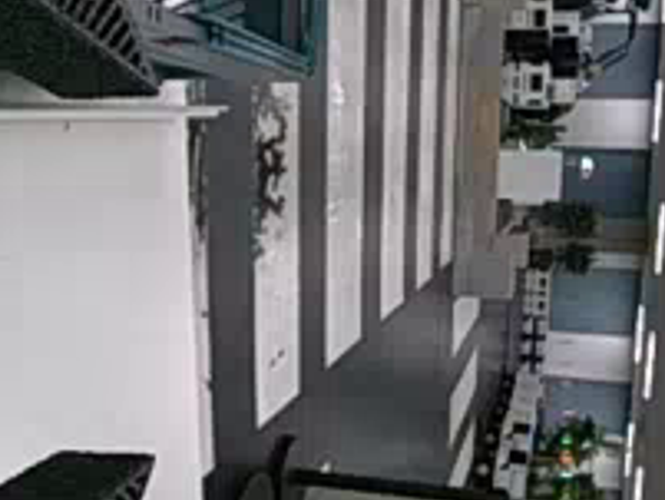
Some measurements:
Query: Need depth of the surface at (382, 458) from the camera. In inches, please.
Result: approximately 174.5 in
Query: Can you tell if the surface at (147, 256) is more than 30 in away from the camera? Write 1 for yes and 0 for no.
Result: 0
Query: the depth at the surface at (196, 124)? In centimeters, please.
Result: approximately 209.1 cm
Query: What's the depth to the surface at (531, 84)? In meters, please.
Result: approximately 8.663 m
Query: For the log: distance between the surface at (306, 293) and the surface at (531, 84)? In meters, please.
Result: approximately 6.610 m
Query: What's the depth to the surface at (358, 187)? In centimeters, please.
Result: approximately 358.3 cm
